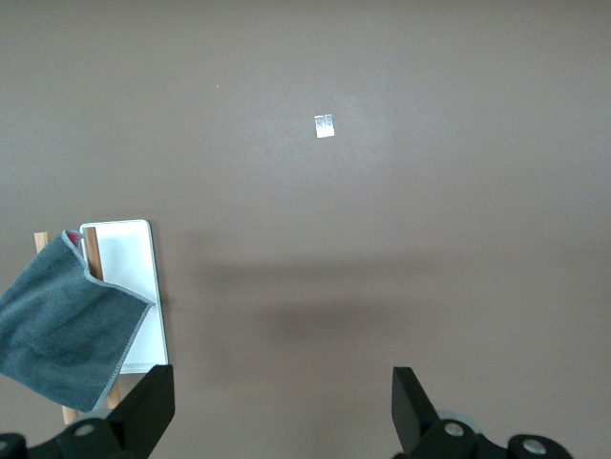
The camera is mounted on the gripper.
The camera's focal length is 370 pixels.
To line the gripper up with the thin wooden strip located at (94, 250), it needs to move 26.1 cm left.
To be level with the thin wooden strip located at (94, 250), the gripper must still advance 30.1 cm.
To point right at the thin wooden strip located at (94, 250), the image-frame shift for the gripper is up.
